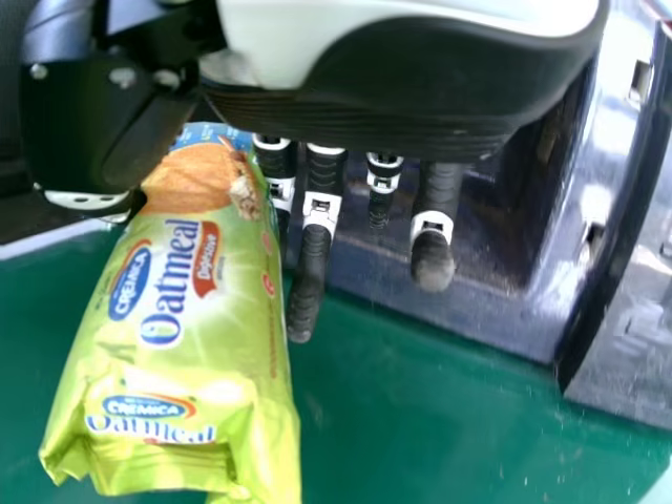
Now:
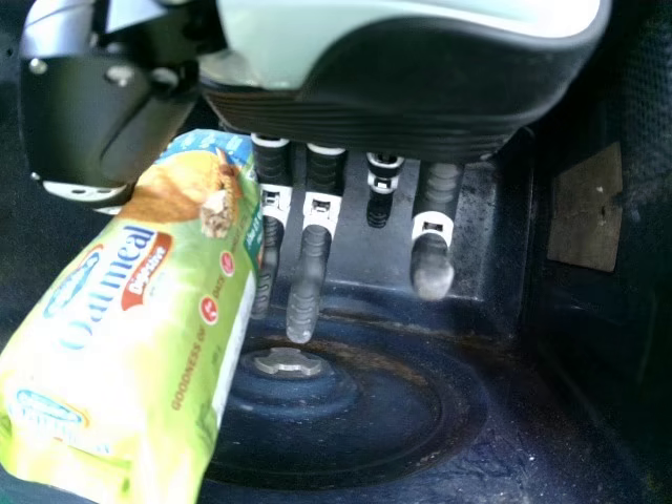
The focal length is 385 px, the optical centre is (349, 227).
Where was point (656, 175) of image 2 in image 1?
[567, 121]
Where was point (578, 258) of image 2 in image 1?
[542, 159]
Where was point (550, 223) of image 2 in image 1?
[540, 136]
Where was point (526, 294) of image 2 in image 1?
[522, 181]
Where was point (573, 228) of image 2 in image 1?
[545, 141]
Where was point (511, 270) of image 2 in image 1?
[516, 164]
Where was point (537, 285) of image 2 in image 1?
[527, 175]
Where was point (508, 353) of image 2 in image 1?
[501, 216]
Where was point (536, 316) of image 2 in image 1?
[522, 195]
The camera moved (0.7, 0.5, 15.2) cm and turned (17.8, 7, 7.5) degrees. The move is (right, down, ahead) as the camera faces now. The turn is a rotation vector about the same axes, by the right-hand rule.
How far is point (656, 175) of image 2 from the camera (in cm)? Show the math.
Same point in image 1: (567, 121)
Lens distortion: too large to triangulate
Estimated depth ≈ 10.2 cm
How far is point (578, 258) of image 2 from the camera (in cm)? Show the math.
Same point in image 1: (542, 159)
Lens distortion: too large to triangulate
Estimated depth ≈ 17.8 cm
